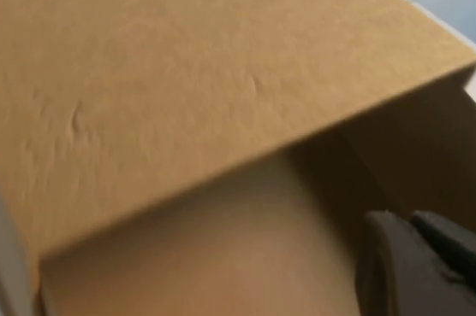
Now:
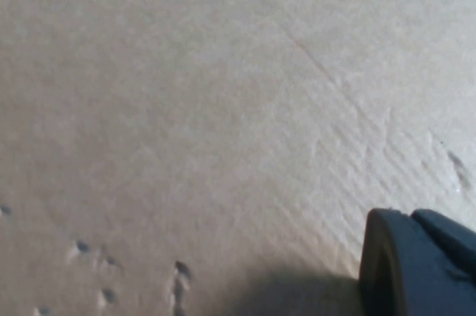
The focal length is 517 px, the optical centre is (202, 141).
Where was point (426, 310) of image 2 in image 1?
on the gripper
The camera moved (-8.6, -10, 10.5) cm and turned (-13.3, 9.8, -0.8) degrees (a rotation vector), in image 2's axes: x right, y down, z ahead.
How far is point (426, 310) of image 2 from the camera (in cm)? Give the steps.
Match in image 1: it moves with the camera, so can't triangulate
Depth by eye: about 7.8 cm
